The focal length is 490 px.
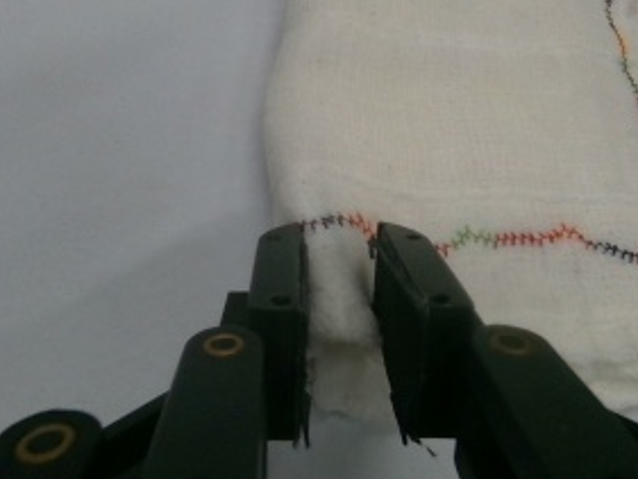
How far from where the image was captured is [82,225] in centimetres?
11.4

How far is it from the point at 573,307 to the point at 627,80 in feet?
0.277

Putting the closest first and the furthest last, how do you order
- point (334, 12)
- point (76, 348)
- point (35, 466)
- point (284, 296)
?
point (35, 466)
point (284, 296)
point (76, 348)
point (334, 12)

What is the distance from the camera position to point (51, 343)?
0.335 feet

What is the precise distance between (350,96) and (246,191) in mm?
36

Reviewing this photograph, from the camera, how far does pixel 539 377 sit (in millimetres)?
63

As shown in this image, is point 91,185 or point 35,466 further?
point 91,185

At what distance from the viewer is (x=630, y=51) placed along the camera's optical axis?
0.521 ft

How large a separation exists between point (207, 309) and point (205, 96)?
0.201ft

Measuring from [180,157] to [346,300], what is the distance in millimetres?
61

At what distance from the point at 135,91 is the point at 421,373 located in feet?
0.346

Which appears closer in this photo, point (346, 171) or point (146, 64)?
point (346, 171)

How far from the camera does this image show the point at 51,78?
0.127 m

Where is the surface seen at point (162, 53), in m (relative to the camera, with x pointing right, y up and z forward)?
(-0.045, 0.053, 0.138)

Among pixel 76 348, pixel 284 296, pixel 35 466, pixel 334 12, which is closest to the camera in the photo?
pixel 35 466

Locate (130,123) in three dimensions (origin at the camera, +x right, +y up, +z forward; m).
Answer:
(-0.050, 0.031, 0.127)

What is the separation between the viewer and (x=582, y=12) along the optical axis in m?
0.163

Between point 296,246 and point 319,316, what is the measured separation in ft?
0.048

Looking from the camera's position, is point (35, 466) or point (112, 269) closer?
point (35, 466)

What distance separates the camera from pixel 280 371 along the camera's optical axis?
7.3 centimetres

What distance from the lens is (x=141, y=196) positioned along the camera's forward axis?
0.394 ft

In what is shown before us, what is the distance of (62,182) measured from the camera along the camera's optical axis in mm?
117

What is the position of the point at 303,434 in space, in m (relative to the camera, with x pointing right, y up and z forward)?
(-0.004, -0.042, 0.106)
